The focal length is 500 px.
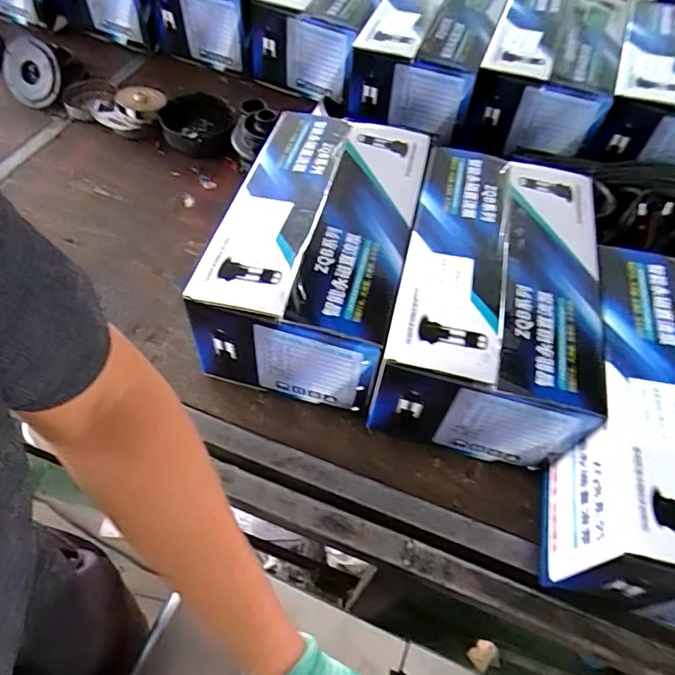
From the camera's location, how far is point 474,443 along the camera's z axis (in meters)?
0.623

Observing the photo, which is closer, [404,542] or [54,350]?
[54,350]

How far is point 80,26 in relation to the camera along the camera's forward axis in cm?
112.5

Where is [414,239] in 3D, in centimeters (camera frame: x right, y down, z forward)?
(9.9, -12.6, 64.5)

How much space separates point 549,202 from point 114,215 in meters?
0.708

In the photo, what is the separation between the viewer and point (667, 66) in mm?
974

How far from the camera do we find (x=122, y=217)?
2.872 feet

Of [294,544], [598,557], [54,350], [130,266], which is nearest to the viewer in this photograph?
[54,350]

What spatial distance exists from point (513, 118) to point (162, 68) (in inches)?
29.47

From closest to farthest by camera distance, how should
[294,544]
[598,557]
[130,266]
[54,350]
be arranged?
[54,350] < [598,557] < [130,266] < [294,544]

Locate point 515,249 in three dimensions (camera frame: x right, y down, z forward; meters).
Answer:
(0.227, -0.112, 0.643)

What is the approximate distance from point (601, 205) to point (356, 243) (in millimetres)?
564

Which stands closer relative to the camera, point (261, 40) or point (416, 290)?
point (416, 290)

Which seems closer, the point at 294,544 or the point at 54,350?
the point at 54,350

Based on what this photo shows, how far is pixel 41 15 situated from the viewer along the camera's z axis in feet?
3.591

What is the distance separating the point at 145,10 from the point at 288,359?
90.2cm

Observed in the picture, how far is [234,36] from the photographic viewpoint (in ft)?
3.327

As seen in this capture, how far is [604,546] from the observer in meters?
0.467

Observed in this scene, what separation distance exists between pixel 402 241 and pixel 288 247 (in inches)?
5.85

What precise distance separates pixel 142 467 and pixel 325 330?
9.51 inches

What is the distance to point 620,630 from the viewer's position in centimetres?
54.7

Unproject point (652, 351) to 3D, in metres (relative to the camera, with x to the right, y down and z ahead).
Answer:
(0.352, 0.016, 0.564)

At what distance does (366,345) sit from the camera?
0.548m
